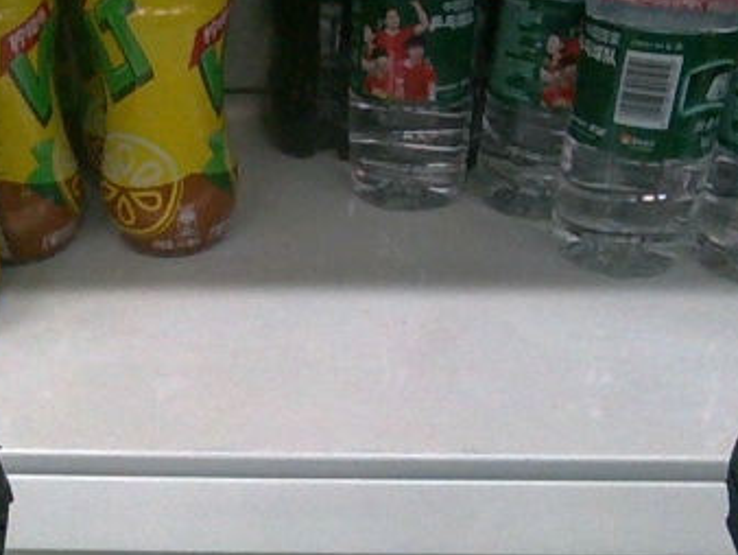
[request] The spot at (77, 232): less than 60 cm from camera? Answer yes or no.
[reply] yes
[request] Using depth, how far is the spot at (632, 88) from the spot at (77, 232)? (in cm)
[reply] 26.9 cm
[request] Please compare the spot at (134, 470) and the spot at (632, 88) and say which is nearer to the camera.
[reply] the spot at (134, 470)
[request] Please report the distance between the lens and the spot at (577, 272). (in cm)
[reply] 42.9 cm
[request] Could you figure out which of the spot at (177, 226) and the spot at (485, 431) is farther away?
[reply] the spot at (177, 226)
